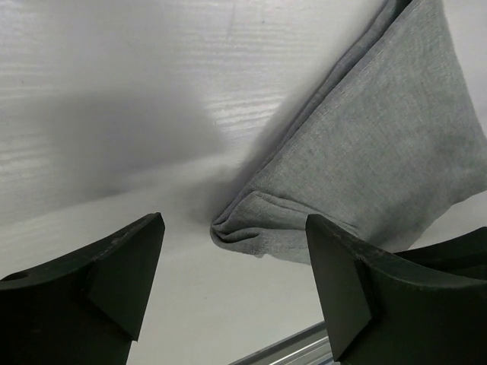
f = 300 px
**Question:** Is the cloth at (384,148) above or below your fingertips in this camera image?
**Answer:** Above.

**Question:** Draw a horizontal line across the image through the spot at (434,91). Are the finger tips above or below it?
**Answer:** Below.

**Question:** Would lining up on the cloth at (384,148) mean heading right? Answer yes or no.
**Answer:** Yes

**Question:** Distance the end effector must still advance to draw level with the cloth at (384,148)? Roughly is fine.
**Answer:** Approximately 9 cm.

